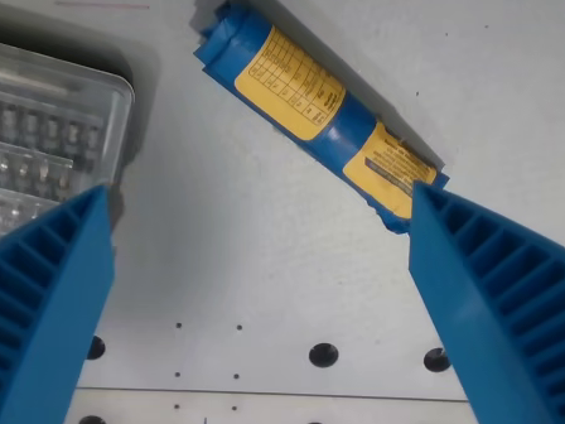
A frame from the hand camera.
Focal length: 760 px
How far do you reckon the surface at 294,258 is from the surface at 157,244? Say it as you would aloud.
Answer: Seventy-eight millimetres.
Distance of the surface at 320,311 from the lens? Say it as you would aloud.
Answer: Four hundred forty-seven millimetres.
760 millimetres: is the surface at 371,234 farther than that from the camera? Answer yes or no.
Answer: No.
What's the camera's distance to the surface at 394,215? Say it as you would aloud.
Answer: Three hundred ninety-four millimetres.
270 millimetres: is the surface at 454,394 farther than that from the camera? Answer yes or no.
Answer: Yes.
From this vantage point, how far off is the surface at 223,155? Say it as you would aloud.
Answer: Four hundred five millimetres.
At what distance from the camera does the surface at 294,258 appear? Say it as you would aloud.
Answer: Four hundred thirty-one millimetres.
